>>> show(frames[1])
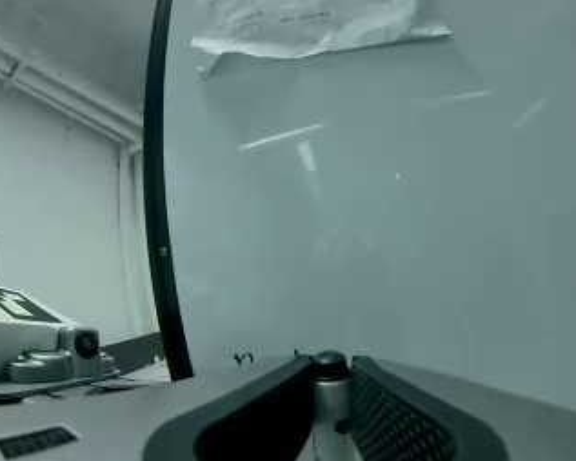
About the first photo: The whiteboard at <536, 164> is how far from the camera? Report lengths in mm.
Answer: Close to 130 mm.
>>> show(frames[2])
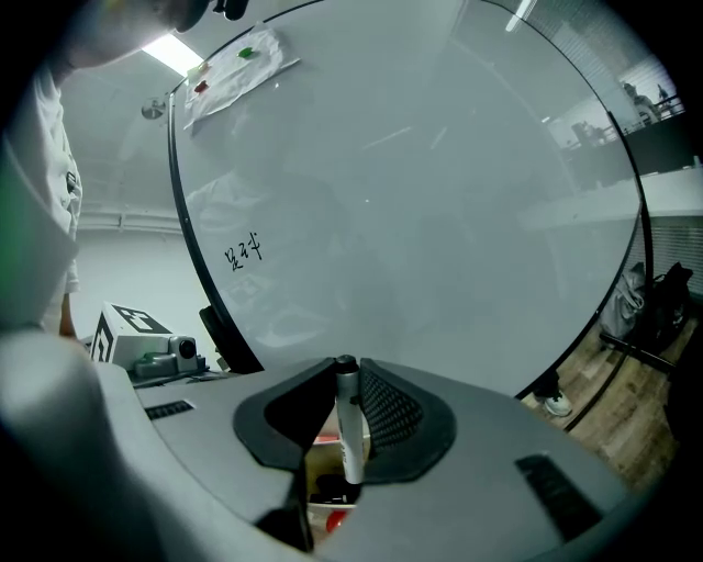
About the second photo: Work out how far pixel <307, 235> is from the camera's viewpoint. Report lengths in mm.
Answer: Depth: 145 mm.
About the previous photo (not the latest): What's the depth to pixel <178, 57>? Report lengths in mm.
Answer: Roughly 219 mm.
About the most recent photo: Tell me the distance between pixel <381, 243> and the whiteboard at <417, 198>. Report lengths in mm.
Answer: It comes to 52 mm.
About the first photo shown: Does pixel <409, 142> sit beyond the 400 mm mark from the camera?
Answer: no
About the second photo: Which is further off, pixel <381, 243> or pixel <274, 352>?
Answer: Pixel <274, 352>, by depth.
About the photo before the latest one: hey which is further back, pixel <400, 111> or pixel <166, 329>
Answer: Pixel <166, 329> is deeper.
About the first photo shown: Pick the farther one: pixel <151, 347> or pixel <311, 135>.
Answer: Farther: pixel <151, 347>
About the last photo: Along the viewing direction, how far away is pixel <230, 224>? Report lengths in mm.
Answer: Around 151 mm.
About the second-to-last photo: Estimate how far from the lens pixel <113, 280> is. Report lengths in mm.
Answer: Approximately 2172 mm.
